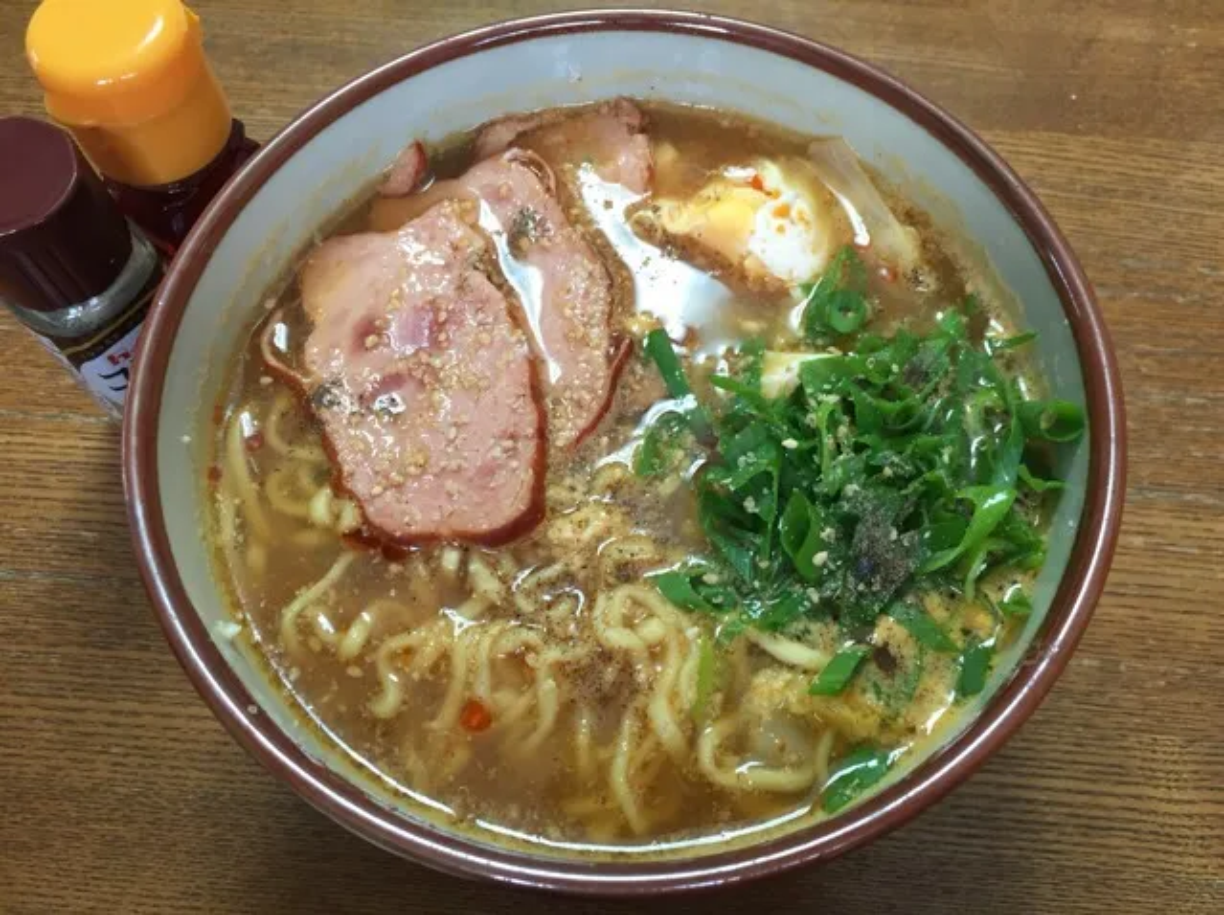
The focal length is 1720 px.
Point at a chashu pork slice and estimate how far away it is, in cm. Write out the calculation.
Pixel: (426, 381)
Opposite edges: (380, 232), (476, 542)
Span in the image = sqrt((476 - 380)^2 + (542 - 232)^2) = 325 px
Real span: about 6.6 cm
Distance = focal length * real span / span in the image = 1720 * 6.6 / 325 = 34.9 cm
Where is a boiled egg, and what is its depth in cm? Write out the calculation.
Pixel: (761, 221)
Opposite edges: (656, 209), (847, 230)
Span in the image = sqrt((847 - 656)^2 + (230 - 209)^2) = 192 px
Real span: about 4.1 cm
Distance = focal length * real span / span in the image = 1720 * 4.1 / 192 = 36.7 cm
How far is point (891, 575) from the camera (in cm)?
32.2
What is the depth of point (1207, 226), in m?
0.386
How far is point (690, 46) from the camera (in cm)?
36.1
